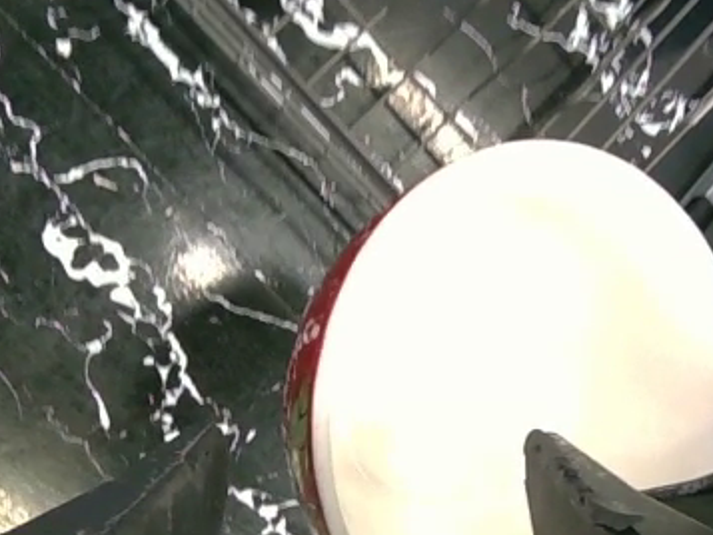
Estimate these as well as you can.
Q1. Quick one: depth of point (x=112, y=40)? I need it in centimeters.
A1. Approximately 38.4 cm.

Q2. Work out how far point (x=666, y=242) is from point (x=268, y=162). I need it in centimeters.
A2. Approximately 25.4 cm.

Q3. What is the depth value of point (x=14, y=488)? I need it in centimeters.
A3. Approximately 35.6 cm.

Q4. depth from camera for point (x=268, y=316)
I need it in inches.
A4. Approximately 15.6 in.

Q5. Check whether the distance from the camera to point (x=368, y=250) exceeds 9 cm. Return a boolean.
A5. True

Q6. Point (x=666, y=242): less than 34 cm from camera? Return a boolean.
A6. True

